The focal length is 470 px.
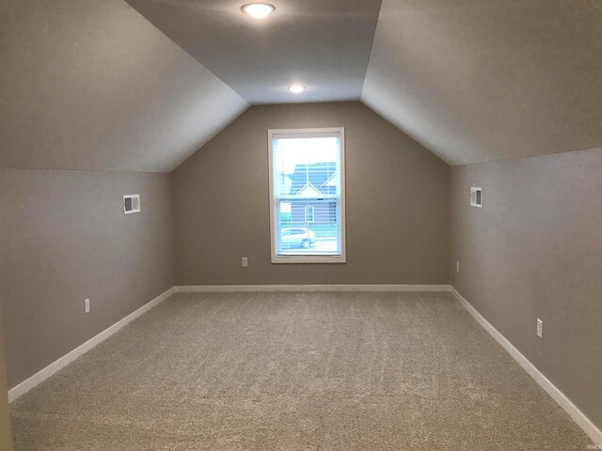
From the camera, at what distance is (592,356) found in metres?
2.37

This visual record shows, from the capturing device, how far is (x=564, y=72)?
1844mm

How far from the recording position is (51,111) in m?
2.70

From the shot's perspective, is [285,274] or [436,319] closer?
[436,319]

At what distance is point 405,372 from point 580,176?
1.66 meters

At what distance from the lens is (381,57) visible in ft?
10.6

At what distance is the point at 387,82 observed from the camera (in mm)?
3770

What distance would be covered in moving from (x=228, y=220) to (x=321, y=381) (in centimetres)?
294

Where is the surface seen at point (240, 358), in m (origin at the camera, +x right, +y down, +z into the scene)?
(-0.46, 1.01, 3.57)

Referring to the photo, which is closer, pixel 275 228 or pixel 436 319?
pixel 436 319

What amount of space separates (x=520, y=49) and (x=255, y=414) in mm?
2280

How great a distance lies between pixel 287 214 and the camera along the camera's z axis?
5.69 metres

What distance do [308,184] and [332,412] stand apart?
3310 millimetres

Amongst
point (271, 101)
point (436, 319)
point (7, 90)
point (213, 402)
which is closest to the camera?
point (7, 90)

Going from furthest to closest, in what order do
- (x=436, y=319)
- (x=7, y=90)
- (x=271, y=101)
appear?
(x=271, y=101)
(x=436, y=319)
(x=7, y=90)

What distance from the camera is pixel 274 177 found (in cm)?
558

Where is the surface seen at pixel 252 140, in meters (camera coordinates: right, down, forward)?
(-0.57, -1.00, 5.54)

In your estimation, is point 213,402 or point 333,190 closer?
point 213,402

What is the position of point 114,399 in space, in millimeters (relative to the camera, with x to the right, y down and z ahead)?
(-1152, 1076, 2914)

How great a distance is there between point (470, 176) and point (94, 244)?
3.47 metres

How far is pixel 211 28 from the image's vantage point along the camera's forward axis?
8.94 feet

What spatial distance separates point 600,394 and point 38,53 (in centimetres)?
313

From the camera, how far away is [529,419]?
101 inches
